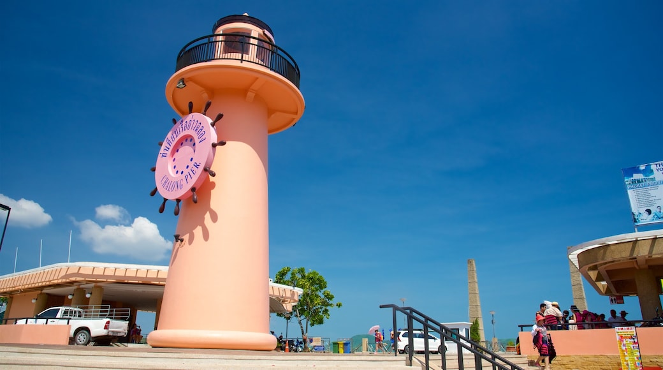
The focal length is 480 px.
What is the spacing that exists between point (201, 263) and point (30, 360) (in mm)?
3499

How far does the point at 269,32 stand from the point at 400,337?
1574 centimetres

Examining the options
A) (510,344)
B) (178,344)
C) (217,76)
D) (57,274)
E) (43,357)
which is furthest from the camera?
(510,344)

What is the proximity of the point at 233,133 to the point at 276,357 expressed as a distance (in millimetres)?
5374

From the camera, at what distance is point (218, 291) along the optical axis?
9.45 m

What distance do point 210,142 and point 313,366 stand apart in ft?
16.9

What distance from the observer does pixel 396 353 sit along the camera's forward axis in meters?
8.09

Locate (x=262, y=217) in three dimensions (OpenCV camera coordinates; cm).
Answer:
(-153, 73, 1062)

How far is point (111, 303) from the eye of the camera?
29312 mm

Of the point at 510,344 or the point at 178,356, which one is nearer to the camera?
the point at 178,356

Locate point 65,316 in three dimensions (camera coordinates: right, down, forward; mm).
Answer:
(-9902, 4910, 17859)

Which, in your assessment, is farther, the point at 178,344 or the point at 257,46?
the point at 257,46

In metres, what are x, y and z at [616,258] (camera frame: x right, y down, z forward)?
(9.49, 2.43, 15.93)

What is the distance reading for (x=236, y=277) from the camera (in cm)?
969

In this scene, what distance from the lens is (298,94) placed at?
11789 mm

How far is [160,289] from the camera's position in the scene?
2292 cm

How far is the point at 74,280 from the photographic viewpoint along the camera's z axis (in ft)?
70.3

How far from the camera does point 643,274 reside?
17.9 meters

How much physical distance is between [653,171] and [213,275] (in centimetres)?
1667

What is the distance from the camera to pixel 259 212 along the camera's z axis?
34.7ft

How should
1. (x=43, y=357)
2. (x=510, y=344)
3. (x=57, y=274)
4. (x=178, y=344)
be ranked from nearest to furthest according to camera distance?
1. (x=43, y=357)
2. (x=178, y=344)
3. (x=57, y=274)
4. (x=510, y=344)

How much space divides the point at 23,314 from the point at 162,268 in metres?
14.2

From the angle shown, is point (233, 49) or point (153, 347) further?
point (233, 49)
